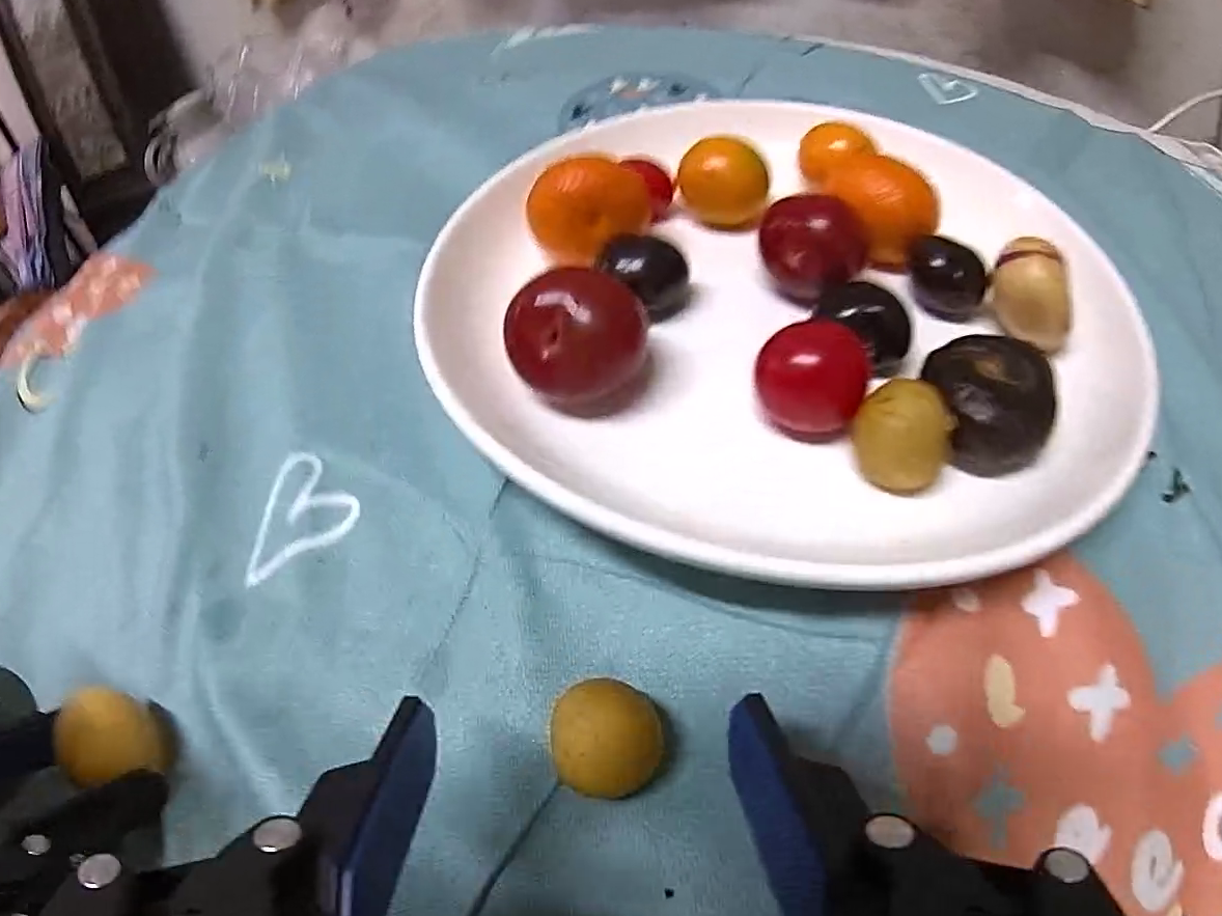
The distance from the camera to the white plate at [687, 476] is 17.5 cm.
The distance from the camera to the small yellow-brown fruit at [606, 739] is 13.0 cm.
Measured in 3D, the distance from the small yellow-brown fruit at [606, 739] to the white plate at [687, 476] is 7.8 cm.
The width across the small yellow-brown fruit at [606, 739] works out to 2.5 cm.
